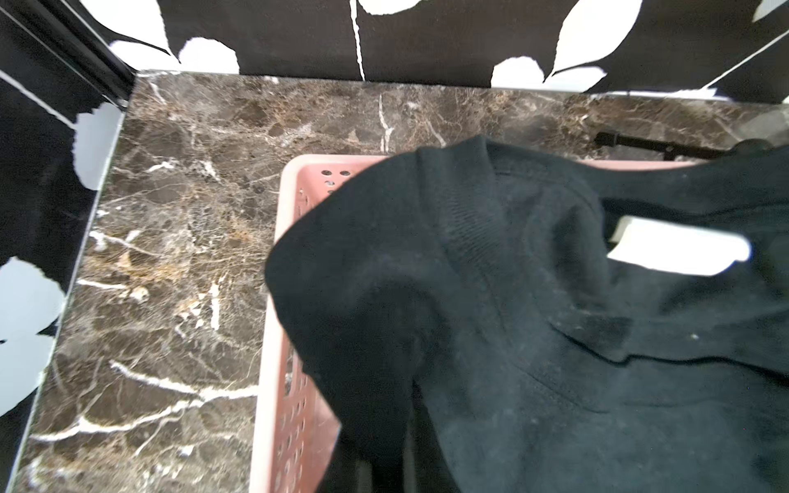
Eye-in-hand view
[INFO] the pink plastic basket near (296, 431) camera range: 19.8 cm
